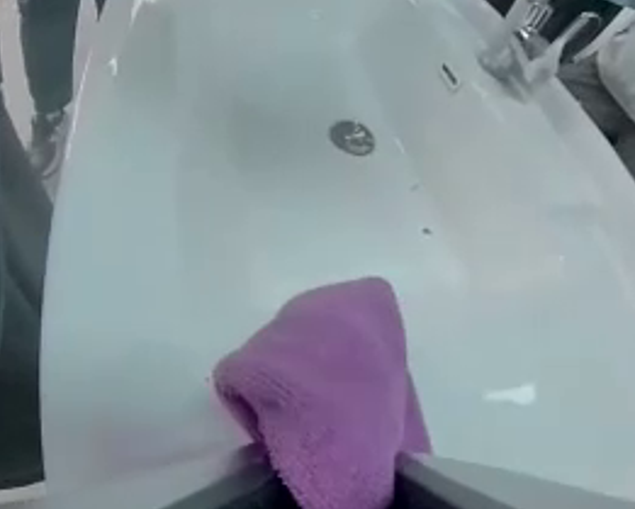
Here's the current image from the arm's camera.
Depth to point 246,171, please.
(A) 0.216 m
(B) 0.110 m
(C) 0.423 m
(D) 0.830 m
(C) 0.423 m
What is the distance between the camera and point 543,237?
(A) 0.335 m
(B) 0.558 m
(A) 0.335 m
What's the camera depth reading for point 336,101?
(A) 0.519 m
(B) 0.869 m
(A) 0.519 m
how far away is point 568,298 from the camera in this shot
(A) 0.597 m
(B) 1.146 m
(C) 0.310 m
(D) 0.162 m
(C) 0.310 m
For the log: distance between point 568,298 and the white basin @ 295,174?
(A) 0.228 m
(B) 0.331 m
(B) 0.331 m
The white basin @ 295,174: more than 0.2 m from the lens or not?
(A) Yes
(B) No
(A) Yes
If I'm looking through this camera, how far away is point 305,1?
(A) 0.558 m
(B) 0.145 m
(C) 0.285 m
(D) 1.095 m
(A) 0.558 m
